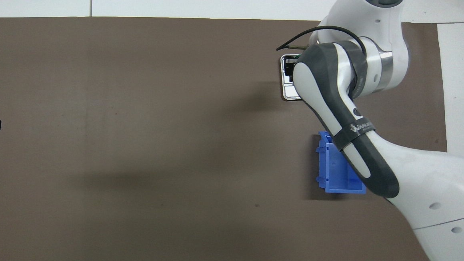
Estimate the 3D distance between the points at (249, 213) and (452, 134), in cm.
67.8
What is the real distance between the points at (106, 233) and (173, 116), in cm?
41.0
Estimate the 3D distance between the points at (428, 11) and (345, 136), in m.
0.839
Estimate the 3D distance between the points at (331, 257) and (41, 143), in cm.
94.8
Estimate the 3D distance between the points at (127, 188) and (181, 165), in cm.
18.1
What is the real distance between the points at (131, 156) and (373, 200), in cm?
75.9
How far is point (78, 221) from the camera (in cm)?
81.8
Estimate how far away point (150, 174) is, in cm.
84.5
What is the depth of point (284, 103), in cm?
86.5
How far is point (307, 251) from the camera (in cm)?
82.6
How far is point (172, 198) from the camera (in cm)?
83.8
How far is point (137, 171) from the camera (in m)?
0.844
